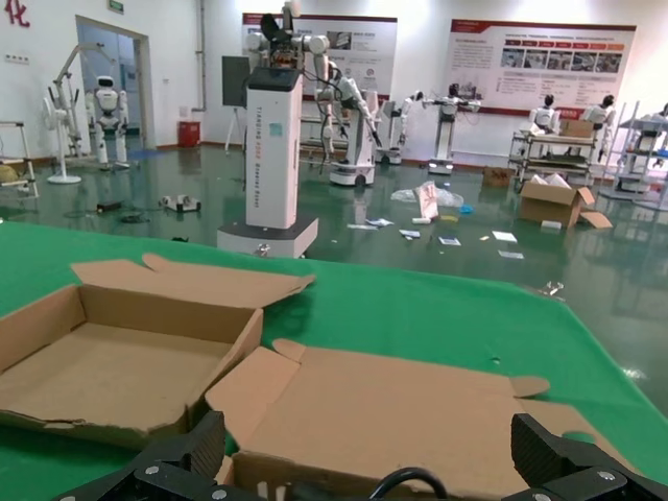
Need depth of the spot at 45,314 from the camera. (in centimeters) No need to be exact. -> 47 centimeters
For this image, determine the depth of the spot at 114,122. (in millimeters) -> 5321 millimeters
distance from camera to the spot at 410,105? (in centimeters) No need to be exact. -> 628 centimeters
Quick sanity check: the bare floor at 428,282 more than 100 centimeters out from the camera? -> no
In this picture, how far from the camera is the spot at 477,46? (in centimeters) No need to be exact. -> 597 centimeters
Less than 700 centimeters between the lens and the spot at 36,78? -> yes
